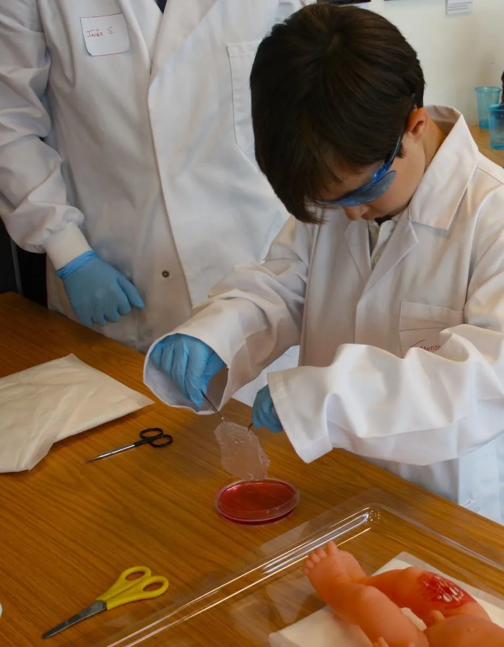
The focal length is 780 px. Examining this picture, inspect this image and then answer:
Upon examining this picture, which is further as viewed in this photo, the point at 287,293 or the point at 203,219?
the point at 203,219

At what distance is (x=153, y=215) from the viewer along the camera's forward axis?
1.53 meters

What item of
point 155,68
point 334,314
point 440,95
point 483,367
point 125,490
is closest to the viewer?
point 483,367

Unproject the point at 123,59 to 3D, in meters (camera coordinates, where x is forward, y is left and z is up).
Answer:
(1.48, 0.24, 0.50)

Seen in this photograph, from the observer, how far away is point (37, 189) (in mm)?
1517

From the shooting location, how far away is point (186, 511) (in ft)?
3.22

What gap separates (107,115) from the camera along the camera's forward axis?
1.50 m

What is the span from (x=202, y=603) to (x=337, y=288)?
55 centimetres

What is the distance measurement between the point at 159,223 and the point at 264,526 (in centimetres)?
76

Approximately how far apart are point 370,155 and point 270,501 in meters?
0.44

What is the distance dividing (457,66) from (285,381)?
89.4 inches

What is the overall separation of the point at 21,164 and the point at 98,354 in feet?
1.35

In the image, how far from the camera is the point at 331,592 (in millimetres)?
782

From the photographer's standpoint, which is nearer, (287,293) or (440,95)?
(287,293)

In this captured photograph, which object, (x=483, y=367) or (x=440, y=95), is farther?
(x=440, y=95)

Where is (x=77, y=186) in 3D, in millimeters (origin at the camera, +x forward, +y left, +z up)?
(1607, 358, 282)

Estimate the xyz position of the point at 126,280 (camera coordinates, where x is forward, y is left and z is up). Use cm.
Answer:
(157, 25, 9)

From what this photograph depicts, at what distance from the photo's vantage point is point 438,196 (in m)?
1.04

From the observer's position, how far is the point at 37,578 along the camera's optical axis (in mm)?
885

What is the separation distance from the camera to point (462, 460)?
107 centimetres

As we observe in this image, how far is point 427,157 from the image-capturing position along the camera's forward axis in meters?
1.05

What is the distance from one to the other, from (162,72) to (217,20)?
0.14m

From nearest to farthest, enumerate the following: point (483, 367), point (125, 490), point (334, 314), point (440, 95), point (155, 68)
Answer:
point (483, 367), point (125, 490), point (334, 314), point (155, 68), point (440, 95)
